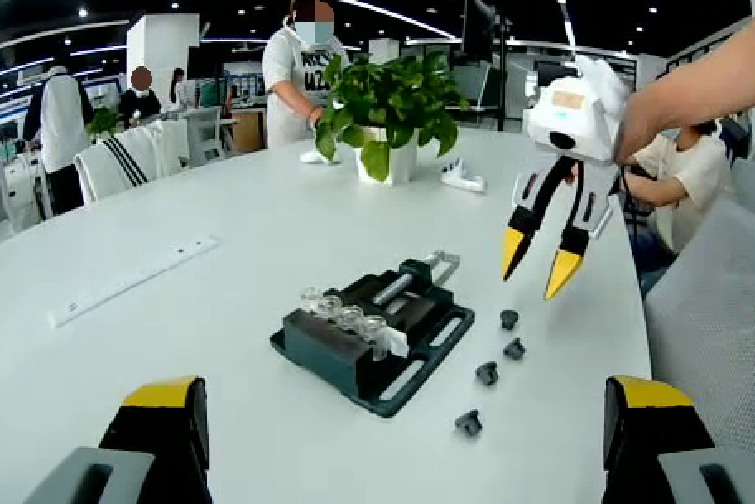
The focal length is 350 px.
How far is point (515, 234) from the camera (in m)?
0.309
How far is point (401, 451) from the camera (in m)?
0.201
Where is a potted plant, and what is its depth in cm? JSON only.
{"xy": [386, 105], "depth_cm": 69.3}
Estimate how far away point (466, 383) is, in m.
0.261
